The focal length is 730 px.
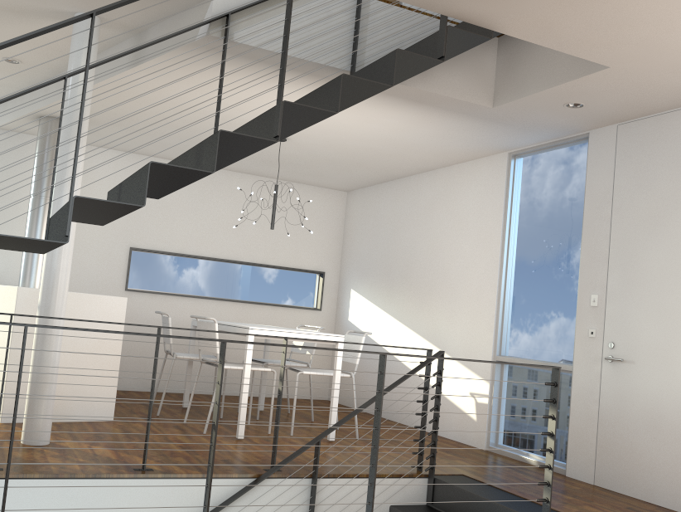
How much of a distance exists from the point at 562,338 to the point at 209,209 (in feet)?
12.1

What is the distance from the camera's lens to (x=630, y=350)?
14.1ft

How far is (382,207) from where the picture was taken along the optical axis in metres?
7.12

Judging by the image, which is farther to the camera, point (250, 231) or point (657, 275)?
point (250, 231)

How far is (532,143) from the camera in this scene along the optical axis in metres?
5.26

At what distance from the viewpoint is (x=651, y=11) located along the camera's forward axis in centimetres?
306

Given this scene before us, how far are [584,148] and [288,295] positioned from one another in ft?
11.8

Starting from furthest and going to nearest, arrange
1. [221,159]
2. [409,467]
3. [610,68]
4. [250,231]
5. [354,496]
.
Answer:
[250,231] → [409,467] → [354,496] → [610,68] → [221,159]

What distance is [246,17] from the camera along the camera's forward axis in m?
3.82

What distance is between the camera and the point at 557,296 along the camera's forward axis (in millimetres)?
4980

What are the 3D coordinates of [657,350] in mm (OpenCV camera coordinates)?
(1758, 525, 4134)

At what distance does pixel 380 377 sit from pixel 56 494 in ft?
5.28

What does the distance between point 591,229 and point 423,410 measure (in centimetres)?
157

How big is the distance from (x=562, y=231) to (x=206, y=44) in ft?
8.84

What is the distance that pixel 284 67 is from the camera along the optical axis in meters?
2.91

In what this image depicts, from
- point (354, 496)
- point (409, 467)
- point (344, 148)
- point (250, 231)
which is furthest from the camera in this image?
point (250, 231)

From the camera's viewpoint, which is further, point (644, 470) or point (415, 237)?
point (415, 237)

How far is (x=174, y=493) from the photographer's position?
3.56 meters

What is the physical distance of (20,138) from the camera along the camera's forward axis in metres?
6.39

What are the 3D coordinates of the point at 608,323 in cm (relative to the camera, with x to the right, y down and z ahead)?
(161, 40, 447)

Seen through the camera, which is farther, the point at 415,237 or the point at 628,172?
the point at 415,237

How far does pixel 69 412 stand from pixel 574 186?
3.66 meters

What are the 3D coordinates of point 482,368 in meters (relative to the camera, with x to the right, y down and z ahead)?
(1.05, 0.83, 5.47)
